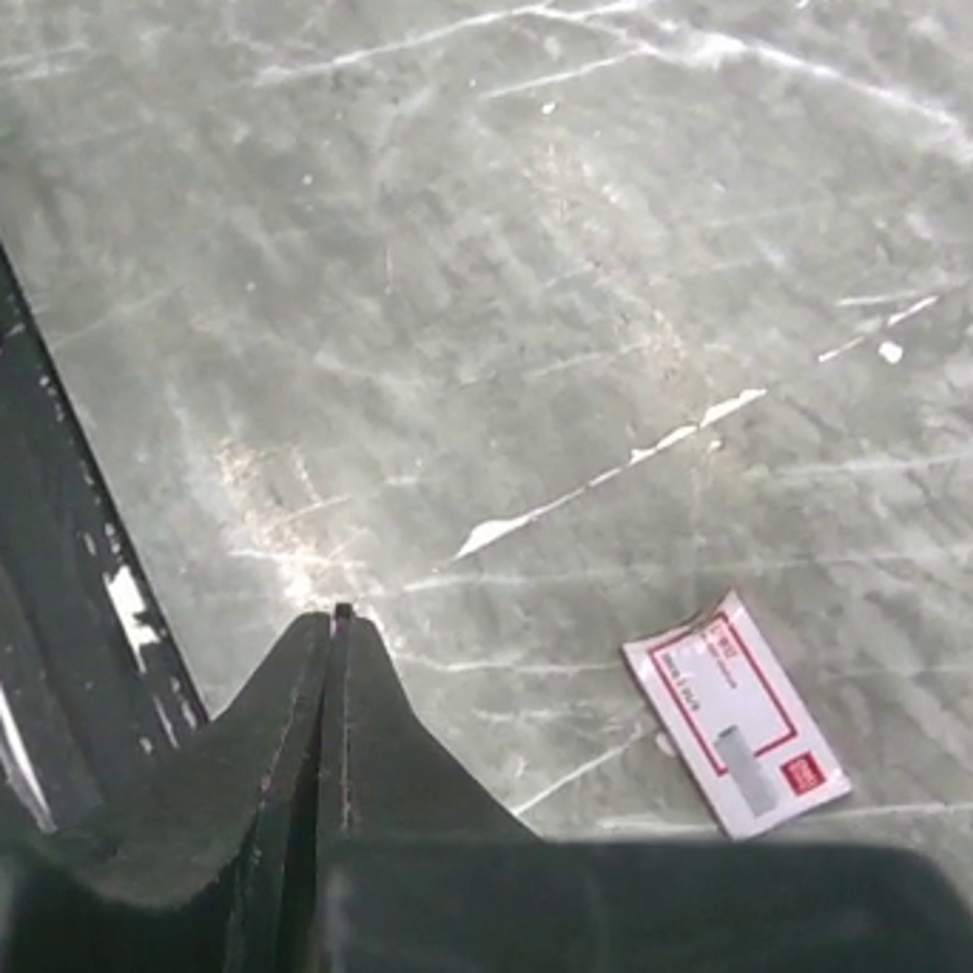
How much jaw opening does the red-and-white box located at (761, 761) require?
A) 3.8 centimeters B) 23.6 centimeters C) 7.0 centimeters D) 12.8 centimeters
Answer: A)
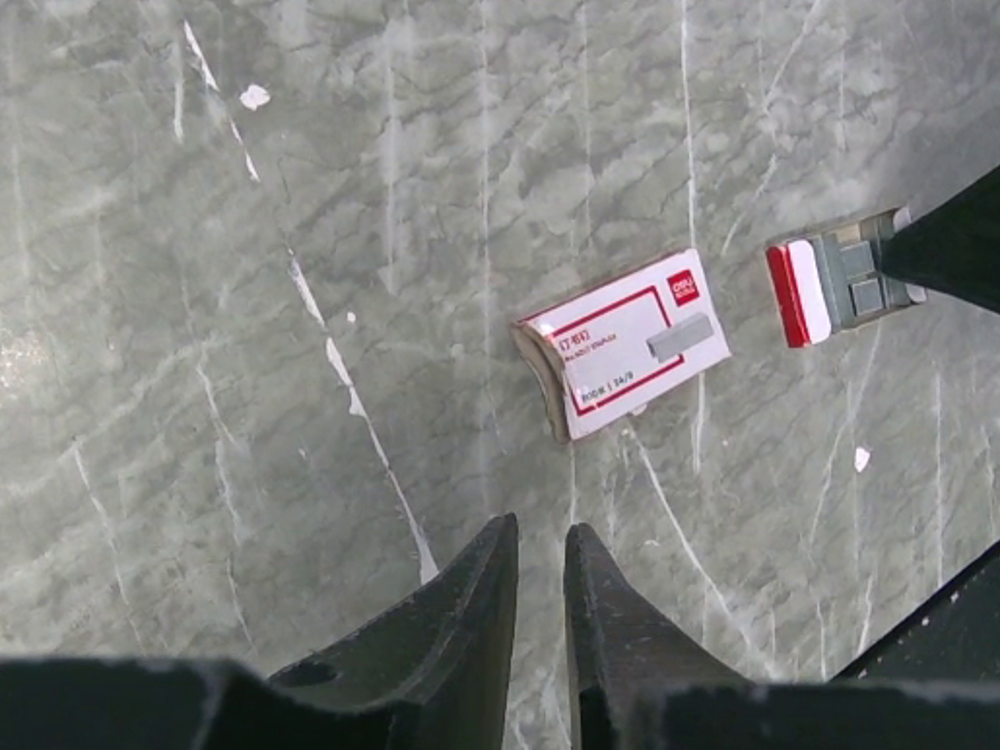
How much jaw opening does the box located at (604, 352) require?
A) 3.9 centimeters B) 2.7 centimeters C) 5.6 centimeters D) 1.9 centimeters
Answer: A)
